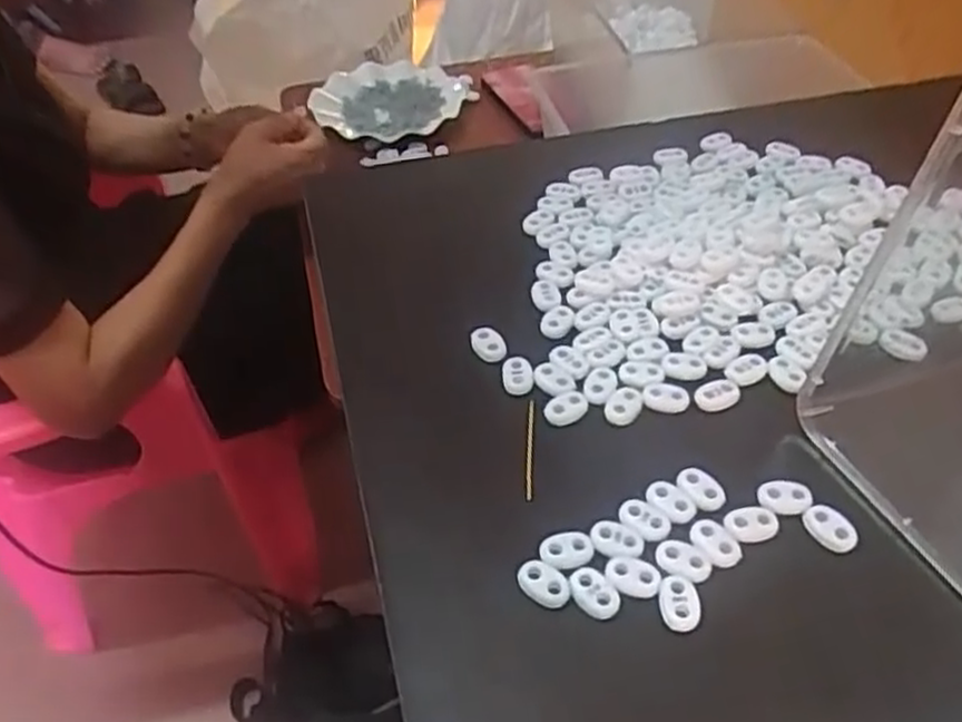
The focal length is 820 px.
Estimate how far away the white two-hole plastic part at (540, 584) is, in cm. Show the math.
Edge pixels: (519, 567), (569, 600)
Real size ≈ 2.4 cm
Size in the image = √((569 − 519)² + (600 − 567)²) = 60 px
Depth = focal length × real size / size in the image = 820 × 2.4 / 60 = 32.8 cm
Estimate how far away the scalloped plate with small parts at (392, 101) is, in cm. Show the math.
Edge pixels: (306, 104), (477, 99)
Real size ≈ 21.7 cm
Size in the image = √((477 − 306)² + (104 − 99)²) = 171 px
Depth = focal length × real size / size in the image = 820 × 21.7 / 171 = 104.1 cm
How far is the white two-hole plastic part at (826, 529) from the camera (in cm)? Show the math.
Edge pixels: (809, 507), (852, 550)
Real size ≈ 2.6 cm
Size in the image = √((852 − 809)² + (550 − 507)²) = 61 px
Depth = focal length × real size / size in the image = 820 × 2.6 / 61 = 35.0 cm
